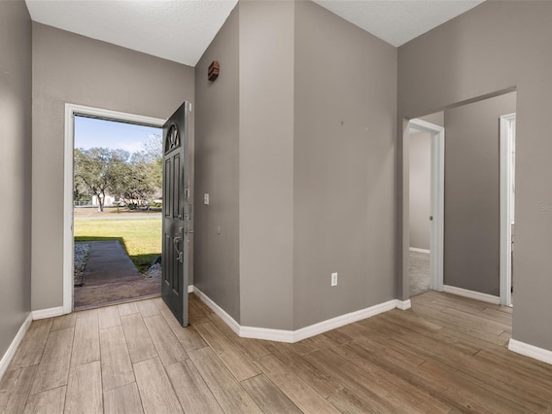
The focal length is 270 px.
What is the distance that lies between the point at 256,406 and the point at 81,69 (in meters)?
3.45

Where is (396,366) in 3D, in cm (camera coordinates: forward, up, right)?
(194, -113, 85)

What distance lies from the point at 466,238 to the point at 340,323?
2.12 metres

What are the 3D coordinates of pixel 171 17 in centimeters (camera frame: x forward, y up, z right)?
(249, 180, -99)

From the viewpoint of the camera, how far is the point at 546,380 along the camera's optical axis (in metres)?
1.85

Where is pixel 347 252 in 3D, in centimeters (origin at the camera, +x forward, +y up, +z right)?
(263, -44, 69)

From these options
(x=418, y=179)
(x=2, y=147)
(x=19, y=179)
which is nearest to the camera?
(x=2, y=147)

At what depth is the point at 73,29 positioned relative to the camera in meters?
2.65

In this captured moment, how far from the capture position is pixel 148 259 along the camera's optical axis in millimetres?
5545

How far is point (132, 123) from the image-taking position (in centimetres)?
309

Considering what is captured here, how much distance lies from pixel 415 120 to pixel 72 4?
3695 mm

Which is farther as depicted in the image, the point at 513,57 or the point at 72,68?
the point at 72,68

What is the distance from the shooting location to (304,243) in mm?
2322

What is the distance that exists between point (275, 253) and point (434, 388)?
1.36 meters

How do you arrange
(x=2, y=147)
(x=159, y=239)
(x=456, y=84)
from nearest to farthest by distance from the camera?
(x=2, y=147) < (x=456, y=84) < (x=159, y=239)

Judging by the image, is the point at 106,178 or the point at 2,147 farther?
the point at 106,178

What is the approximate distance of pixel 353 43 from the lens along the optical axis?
2672 millimetres

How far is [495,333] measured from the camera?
248 centimetres

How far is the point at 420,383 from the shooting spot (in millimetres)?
1769

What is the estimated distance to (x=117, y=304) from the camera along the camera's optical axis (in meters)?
2.92

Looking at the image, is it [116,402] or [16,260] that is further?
[16,260]

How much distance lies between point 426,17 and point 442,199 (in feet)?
7.01

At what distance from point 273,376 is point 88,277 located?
3.77m
